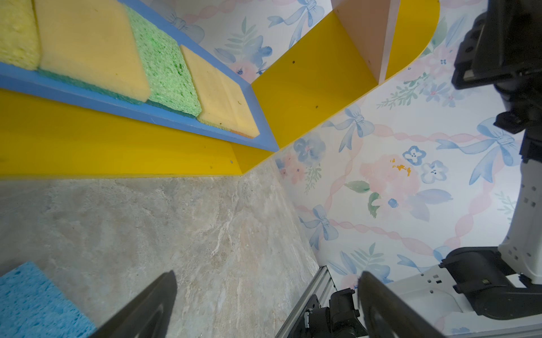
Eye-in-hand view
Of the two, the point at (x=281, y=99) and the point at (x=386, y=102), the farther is the point at (x=386, y=102).
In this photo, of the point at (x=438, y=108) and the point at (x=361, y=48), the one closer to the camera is the point at (x=361, y=48).
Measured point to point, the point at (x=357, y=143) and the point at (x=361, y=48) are 428 mm apart.
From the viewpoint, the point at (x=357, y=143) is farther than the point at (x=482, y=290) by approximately 445 mm.
